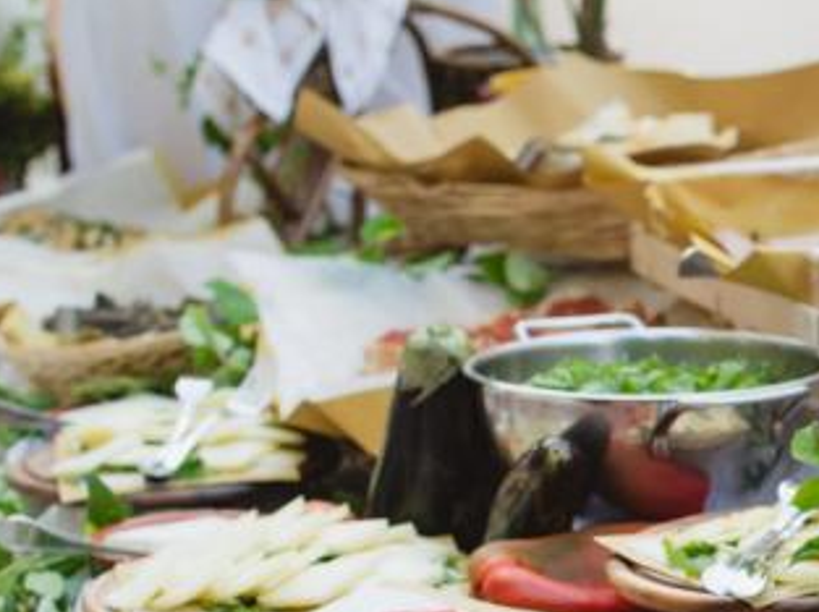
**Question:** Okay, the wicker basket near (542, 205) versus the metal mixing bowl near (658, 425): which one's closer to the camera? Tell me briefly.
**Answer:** Closer: the metal mixing bowl

